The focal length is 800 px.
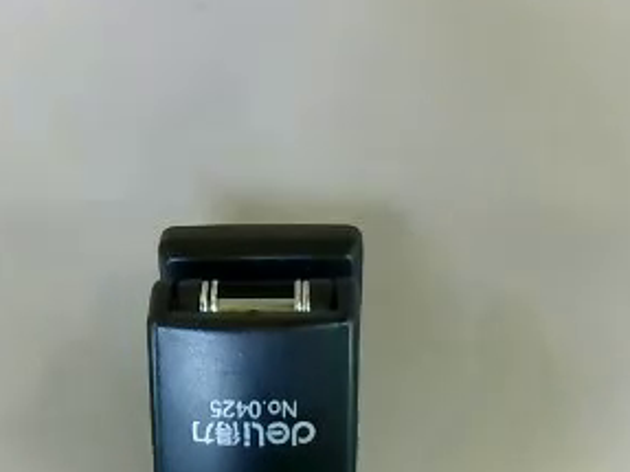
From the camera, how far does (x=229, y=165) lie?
0.150 metres

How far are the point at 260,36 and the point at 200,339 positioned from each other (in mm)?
66

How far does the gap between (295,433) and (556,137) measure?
0.078 metres

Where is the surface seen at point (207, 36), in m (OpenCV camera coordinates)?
(-0.019, -0.036, 0.140)

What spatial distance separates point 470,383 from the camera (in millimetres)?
164

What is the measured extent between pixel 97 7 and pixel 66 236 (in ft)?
0.155

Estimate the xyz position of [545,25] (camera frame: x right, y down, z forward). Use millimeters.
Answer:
(41, -38, 135)

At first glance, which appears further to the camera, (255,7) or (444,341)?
(444,341)

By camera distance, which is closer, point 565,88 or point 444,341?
point 565,88

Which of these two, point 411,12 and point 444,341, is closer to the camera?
point 411,12

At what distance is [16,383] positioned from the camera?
0.568 ft

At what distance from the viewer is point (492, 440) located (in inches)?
6.69

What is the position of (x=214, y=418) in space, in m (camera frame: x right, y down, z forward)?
(-0.012, 0.022, 0.096)

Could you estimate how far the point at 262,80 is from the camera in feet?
0.468

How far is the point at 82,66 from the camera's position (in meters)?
0.144

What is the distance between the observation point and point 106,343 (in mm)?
167

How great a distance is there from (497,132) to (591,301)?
0.041 m

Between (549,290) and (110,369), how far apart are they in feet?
0.311

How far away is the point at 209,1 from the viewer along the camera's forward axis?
5.42 inches

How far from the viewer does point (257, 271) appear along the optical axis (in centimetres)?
10.9

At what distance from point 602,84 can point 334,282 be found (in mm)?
68
